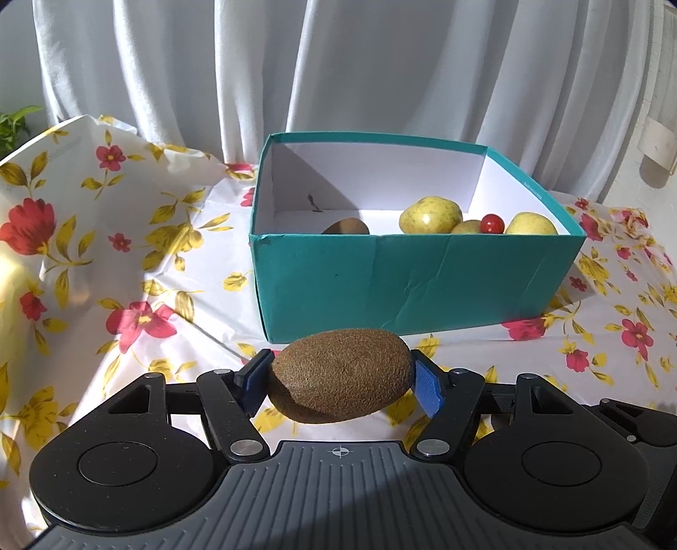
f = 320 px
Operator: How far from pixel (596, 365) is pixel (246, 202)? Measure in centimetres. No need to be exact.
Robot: They're about 48 centimetres apart.
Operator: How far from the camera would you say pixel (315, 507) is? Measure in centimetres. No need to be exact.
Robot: 5 centimetres from the camera.
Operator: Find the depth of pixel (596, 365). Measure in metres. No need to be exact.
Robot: I'd say 0.24 metres.
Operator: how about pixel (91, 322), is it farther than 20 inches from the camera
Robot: no
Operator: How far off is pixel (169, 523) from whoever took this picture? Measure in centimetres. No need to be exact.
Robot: I'd say 4 centimetres.
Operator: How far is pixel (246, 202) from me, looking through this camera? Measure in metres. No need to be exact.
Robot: 0.41 metres or so.
